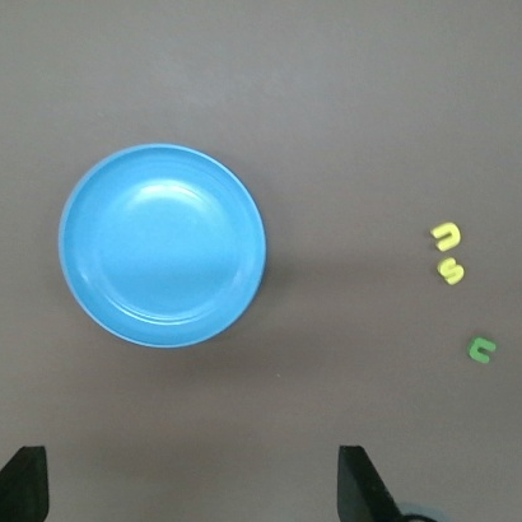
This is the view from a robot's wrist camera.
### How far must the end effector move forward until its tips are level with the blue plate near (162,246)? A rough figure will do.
33 centimeters

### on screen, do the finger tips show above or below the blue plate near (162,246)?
below

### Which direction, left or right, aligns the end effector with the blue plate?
left

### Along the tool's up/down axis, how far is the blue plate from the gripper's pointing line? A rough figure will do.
6 centimeters up

